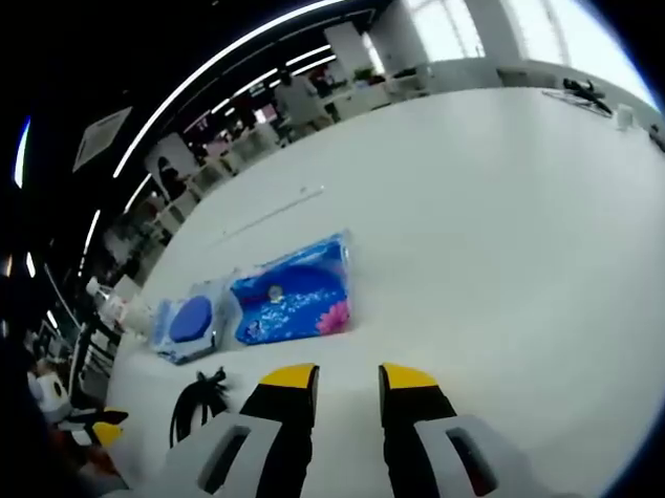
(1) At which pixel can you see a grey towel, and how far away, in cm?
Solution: not in view
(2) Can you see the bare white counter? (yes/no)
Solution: yes
